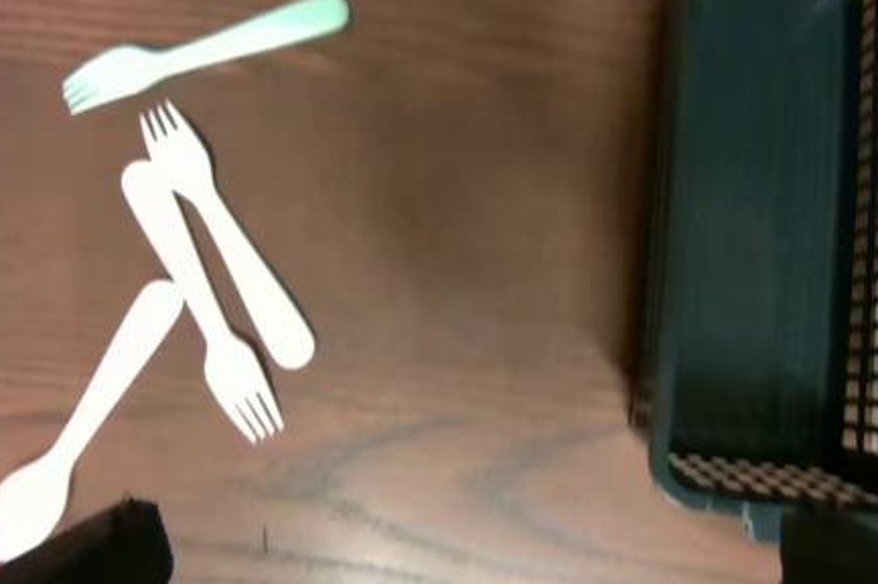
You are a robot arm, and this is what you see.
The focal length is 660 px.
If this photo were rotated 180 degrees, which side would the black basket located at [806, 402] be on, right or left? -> left
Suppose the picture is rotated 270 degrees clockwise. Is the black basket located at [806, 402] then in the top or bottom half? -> top
